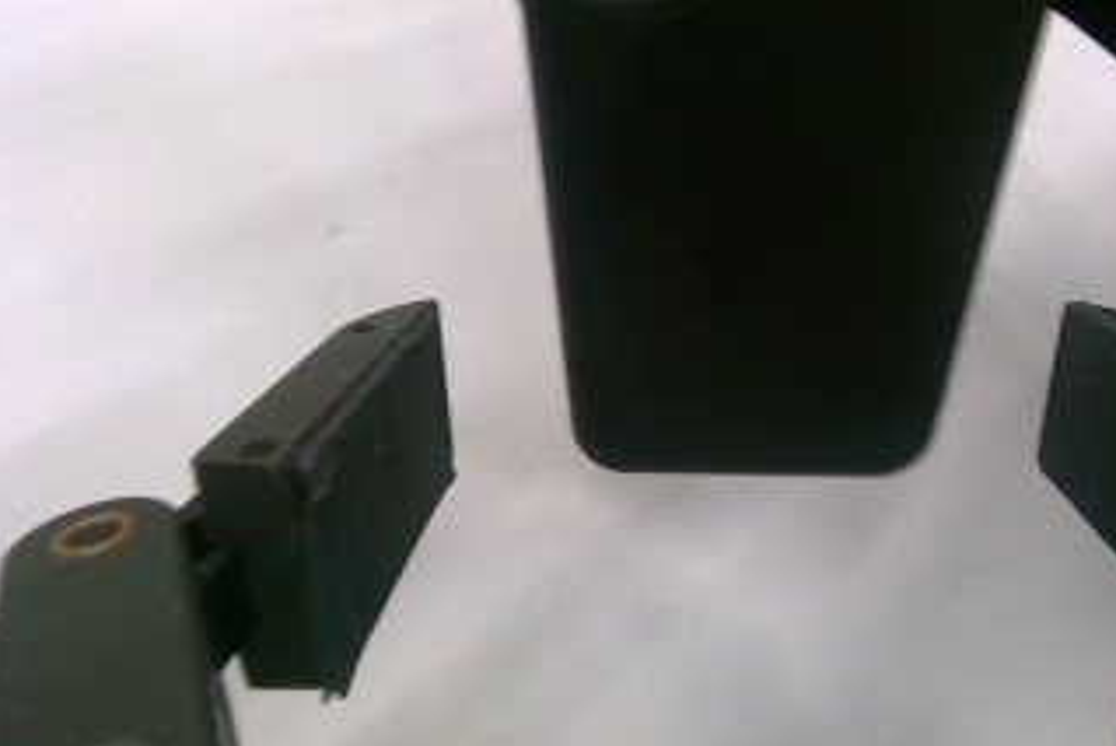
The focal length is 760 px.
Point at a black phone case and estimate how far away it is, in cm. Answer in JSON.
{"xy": [778, 78], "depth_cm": 11.3}
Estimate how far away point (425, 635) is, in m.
0.166
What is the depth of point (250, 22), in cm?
23.8
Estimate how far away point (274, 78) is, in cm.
23.0
